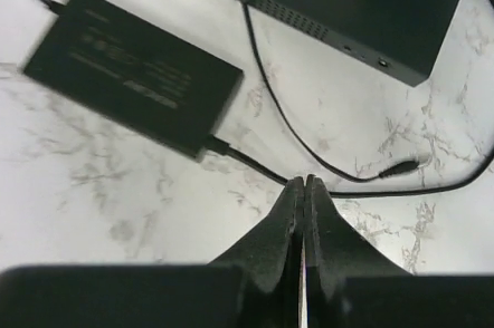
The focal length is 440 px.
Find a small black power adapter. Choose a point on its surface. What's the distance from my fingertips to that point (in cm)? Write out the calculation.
Where the fingertips would meet: at (304, 190), depth ≈ 14.9 cm
Small black power adapter: at (138, 75), depth ≈ 23.9 cm
Ahead = object depth - fingertip depth = 23.9 - 14.9 = 9.0 cm
Right of the fingertips ≈ -9.2 cm
Down from the fingertips ≈ -5.2 cm
Total distance = √(ahead² + right² + down²) = √(9.0² + (-9.2)² + (-5.2)²) = 13.9 cm
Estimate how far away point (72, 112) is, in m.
0.265
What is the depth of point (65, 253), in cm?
25.3
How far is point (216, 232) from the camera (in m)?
0.269
